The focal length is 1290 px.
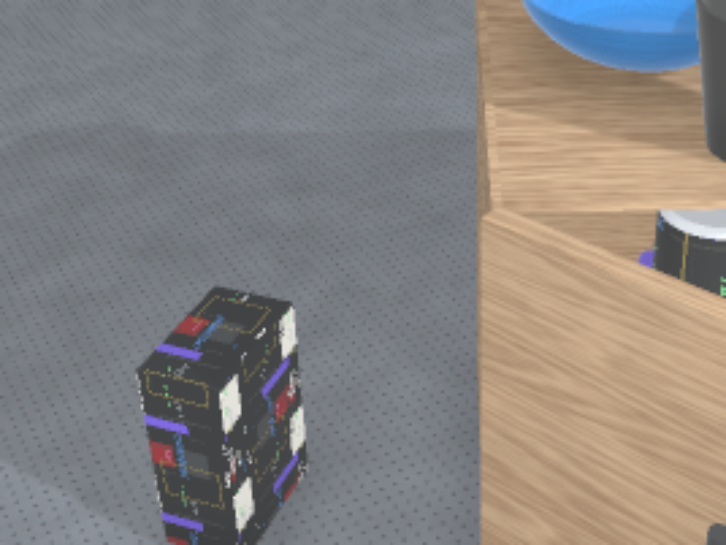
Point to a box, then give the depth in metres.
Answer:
[226,421], 0.828 metres

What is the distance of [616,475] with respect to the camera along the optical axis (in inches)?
25.63

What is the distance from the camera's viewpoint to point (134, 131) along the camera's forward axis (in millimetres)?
1442

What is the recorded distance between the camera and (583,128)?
0.708m

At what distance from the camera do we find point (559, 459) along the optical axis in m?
0.676

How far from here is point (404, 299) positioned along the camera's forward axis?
3.764 feet

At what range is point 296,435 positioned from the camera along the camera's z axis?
93.8cm

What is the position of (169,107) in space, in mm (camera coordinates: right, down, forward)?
(-221, -190, 1489)

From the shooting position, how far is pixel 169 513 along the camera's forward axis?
0.899m

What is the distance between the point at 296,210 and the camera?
1285 mm

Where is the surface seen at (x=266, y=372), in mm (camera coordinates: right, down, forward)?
(-64, 67, 870)
